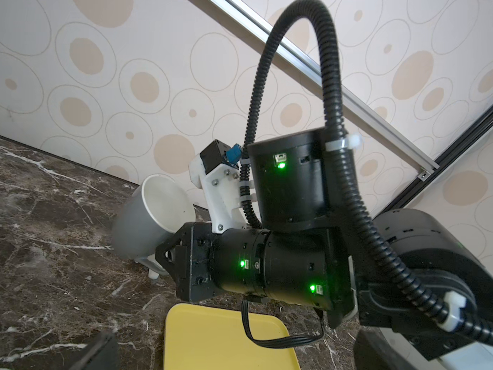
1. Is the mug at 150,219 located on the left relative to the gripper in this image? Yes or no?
yes
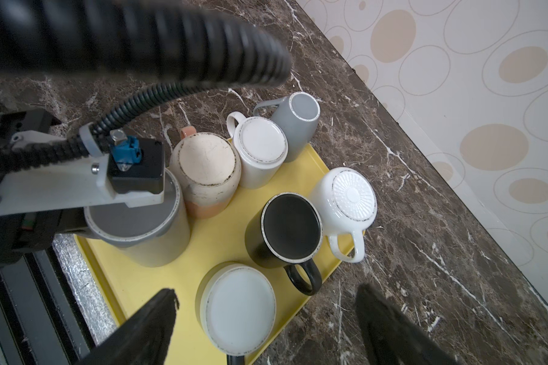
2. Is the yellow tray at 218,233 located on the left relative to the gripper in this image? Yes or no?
yes
